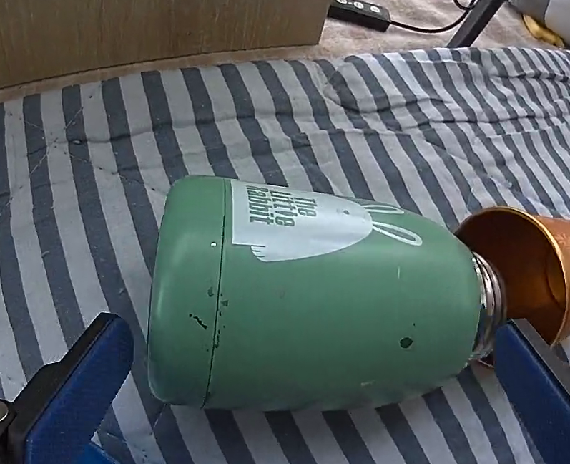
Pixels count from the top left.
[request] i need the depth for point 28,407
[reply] It's about 73mm away.
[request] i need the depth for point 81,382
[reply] It's about 88mm away.
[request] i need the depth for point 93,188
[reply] It's about 186mm away.
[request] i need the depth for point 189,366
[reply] It's about 112mm away.
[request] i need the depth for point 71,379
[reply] It's about 85mm away.
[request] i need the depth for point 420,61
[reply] It's about 280mm away.
